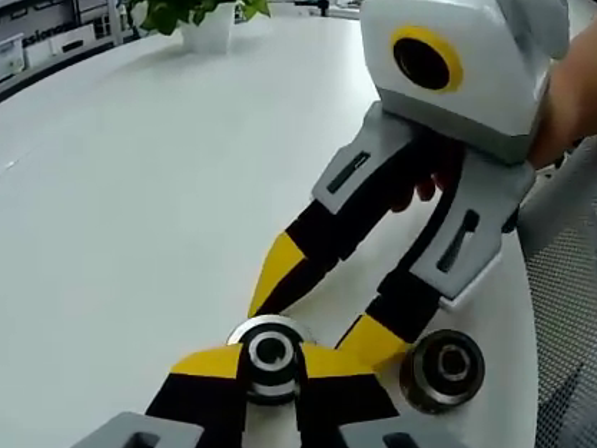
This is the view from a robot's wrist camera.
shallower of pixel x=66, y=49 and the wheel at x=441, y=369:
wheel at x=441, y=369
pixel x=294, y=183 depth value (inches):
9.8
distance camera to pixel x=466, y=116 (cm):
9.6
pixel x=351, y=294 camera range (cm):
17.3
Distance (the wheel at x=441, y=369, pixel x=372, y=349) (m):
0.044
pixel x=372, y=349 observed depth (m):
0.109
